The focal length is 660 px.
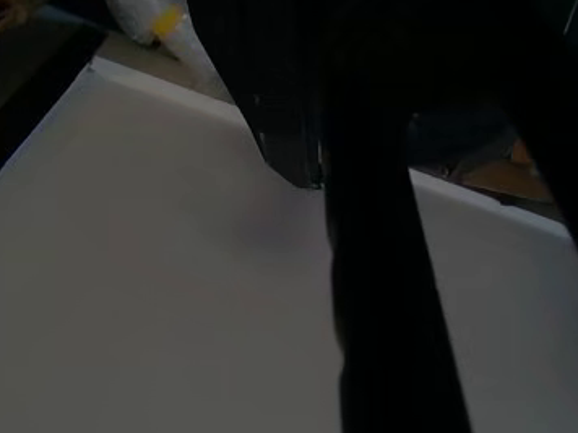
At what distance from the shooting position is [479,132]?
0.226ft

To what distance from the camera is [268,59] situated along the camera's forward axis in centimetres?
7.1

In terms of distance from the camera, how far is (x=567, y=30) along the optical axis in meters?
0.070

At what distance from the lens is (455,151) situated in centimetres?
7.1

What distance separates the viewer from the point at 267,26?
2.66 inches
